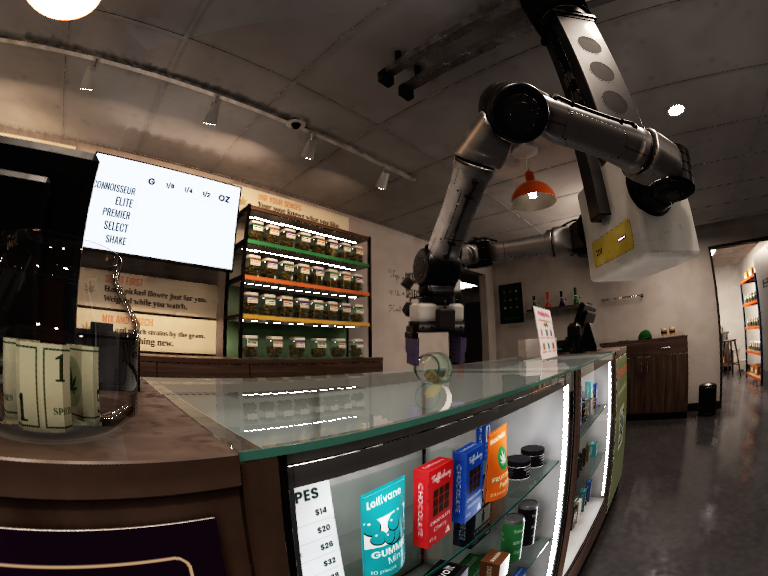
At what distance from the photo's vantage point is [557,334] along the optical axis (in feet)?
15.06

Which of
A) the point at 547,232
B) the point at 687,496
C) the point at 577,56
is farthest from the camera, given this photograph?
the point at 687,496

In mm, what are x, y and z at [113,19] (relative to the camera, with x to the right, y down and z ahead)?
(-1164, -1155, 865)

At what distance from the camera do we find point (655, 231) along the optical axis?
58.6 centimetres

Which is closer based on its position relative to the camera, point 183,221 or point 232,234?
point 183,221

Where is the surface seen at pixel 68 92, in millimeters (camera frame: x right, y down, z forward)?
(-1763, -1093, 1171)

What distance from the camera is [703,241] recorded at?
3.18 m

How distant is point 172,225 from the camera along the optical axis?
74.86 inches

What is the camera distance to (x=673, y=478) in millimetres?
1609

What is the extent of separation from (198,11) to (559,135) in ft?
4.79

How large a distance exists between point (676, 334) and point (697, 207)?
1.64 meters

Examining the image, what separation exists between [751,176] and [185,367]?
4.81 metres

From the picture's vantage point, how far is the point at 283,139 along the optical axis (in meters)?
2.06

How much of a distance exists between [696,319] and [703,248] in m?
0.92

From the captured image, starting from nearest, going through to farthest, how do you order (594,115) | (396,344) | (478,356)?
(594,115) < (396,344) < (478,356)

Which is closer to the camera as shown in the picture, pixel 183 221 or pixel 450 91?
pixel 450 91

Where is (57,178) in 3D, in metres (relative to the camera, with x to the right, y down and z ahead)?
(-0.350, -0.118, 0.248)

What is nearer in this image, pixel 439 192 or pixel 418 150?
pixel 418 150

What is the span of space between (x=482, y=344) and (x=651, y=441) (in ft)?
9.78

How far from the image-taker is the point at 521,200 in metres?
2.24

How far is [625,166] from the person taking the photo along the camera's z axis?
1.662 feet

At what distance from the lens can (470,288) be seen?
7.78 meters

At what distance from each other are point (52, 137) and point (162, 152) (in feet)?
2.90
